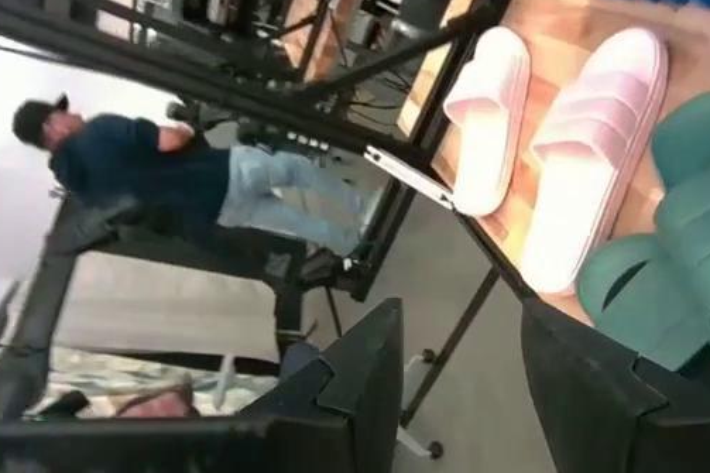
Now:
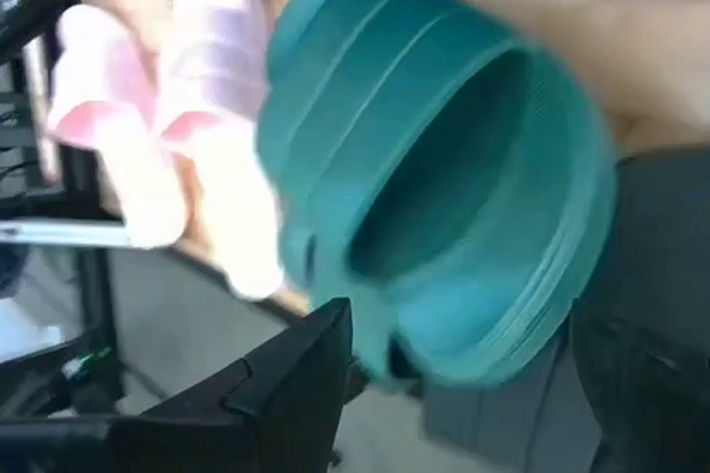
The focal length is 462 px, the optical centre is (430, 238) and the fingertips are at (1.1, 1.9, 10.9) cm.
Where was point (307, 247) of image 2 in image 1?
[618, 277]
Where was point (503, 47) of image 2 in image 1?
out of view
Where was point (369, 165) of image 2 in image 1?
out of view
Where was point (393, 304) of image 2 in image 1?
out of view
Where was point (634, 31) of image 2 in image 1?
out of view
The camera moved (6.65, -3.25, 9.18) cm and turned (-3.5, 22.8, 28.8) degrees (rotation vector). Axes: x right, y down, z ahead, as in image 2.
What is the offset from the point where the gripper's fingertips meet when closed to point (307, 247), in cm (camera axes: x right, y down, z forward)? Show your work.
Same point in image 1: (618, 277)
Lens distortion: small
Corrected for the turn = (618, 277) rotated by (3.5, -22.8, -28.8) degrees = (421, 203)
Shift in x = 421 - 307 = 114 px
Pixels from centre = 421 - 430 = -9 px
Depth = (focal length * move right - pixels from centre * move ahead) / shift = (462 * 6.65 - (-9) * 9.18) / 114 = (3072.3 - (-82.62)) / 114 = 3154.92 / 114 = 27.7 cm
Right of the camera = (x - centre x) * depth / focal length = (307 - 430) * 27.7 / 462 = -7.4 cm
Down from the camera = (y - centre y) * depth / focal length = (247 - 238) * 27.7 / 462 = 0.5 cm
Offset = (right, down, depth) - fingertips = (-7.4, 0.5, 27.7) - (1.1, 1.9, 10.9) = (-8.5, -1.4, 16.8) cm
Between the fingers? no
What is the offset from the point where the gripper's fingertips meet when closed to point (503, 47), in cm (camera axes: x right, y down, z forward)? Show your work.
Same point in image 1: out of view, so can't triangulate
Depth ≈ 13.0 cm
Right of the camera = (x - centre x) * depth / focal length = (503 - 430) * 13.0 / 462 = 2.1 cm
Down from the camera = (y - centre y) * depth / focal length = (47 - 238) * 13.0 / 462 = -5.4 cm
Offset = (right, down, depth) - fingertips = (2.1, -5.4, 13.0) - (1.1, 1.9, 10.9) = (1.0, -7.3, 2.1) cm
Between the fingers? no
